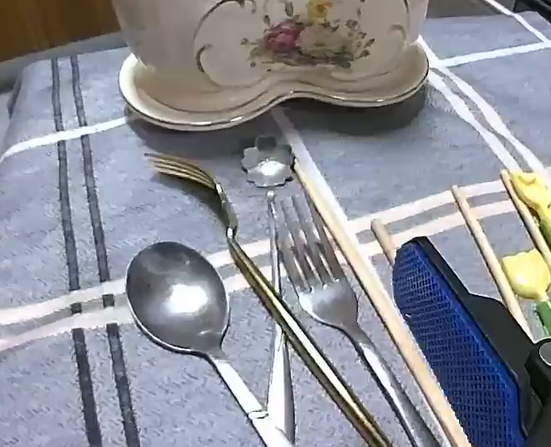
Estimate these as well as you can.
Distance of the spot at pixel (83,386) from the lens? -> 19.4 cm
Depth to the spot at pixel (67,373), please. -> 19.6 cm
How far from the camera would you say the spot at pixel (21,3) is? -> 94.2 cm
